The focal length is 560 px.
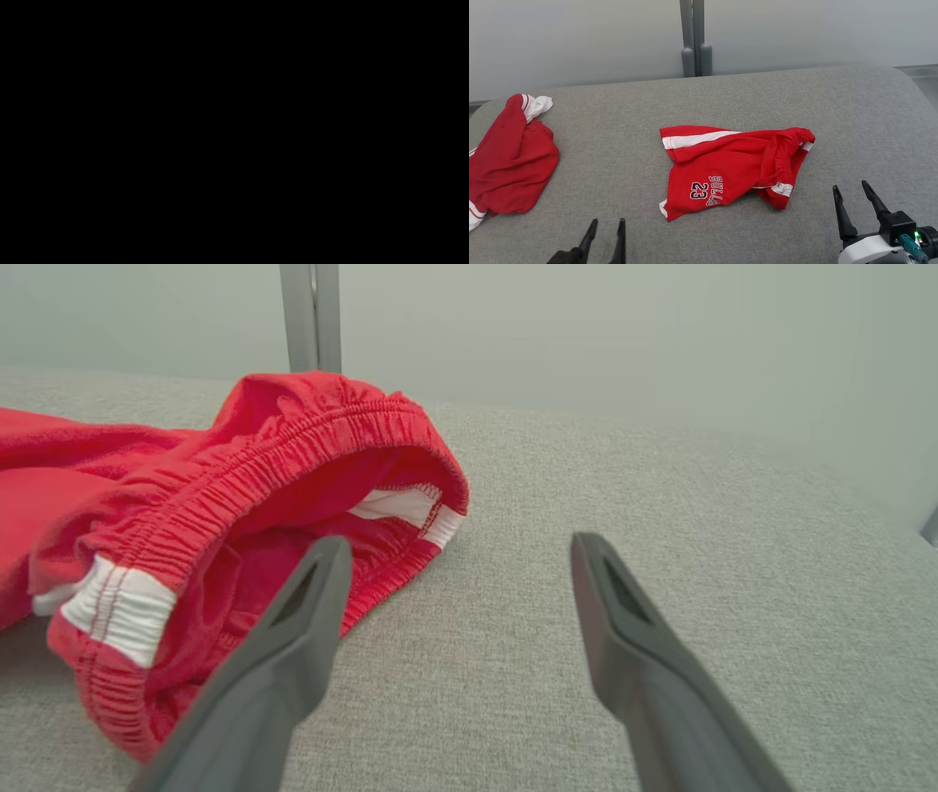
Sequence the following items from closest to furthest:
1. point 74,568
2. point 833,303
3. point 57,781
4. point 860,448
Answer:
point 74,568, point 57,781, point 833,303, point 860,448

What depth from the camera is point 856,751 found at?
0.738ft

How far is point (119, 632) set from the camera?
145 mm

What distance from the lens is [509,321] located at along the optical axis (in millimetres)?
725

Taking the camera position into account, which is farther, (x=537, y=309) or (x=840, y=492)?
(x=537, y=309)

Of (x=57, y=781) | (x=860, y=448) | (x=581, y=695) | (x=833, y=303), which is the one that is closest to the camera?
(x=57, y=781)

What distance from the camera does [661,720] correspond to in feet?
0.24

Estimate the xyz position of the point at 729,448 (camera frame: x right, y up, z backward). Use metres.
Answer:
(0.205, 0.063, -0.444)

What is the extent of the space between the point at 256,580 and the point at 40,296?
74.4 cm

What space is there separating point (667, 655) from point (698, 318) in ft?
2.45

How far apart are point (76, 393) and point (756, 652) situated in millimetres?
470

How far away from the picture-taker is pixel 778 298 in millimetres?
700

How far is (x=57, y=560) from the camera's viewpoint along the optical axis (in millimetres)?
153

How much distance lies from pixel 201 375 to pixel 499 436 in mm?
556

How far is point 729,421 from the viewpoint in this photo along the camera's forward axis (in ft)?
2.63

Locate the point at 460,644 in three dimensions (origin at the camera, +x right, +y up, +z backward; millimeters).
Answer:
(-4, -49, -237)

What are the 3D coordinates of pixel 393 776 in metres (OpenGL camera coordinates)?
(-0.026, -0.085, -0.191)

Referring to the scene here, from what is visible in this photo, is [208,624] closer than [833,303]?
Yes

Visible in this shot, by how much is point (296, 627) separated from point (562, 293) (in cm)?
70.9

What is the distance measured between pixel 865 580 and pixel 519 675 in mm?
220

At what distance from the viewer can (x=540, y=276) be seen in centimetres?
69.1

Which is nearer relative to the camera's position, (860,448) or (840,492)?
(840,492)

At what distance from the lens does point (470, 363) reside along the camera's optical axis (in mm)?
760
